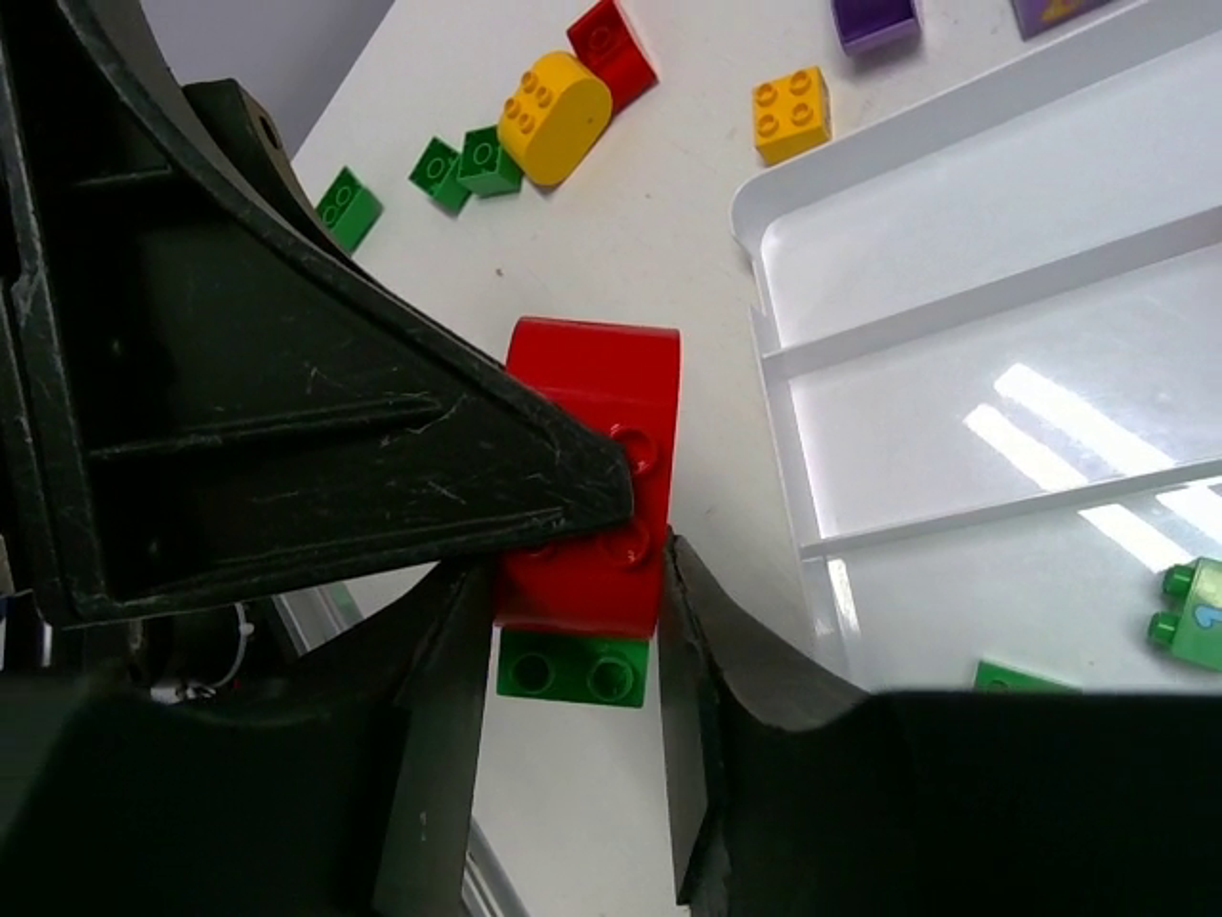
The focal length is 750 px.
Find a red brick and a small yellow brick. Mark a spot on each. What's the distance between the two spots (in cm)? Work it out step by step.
Red brick: pixel (615, 42), depth ≈ 40.1 cm
Small yellow brick: pixel (789, 111), depth ≈ 33.6 cm
Difference across the image ≈ 10.4 cm
Depth difference = 40.1 − 33.6 = 6.5 cm
Total distance = √(difference across the image² + depth difference²) = √(10.4² + 6.5²) = 12.3 cm
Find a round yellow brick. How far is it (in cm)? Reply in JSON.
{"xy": [554, 115], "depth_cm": 39.3}
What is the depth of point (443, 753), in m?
0.097
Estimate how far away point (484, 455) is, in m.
0.121
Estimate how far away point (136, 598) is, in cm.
10.8
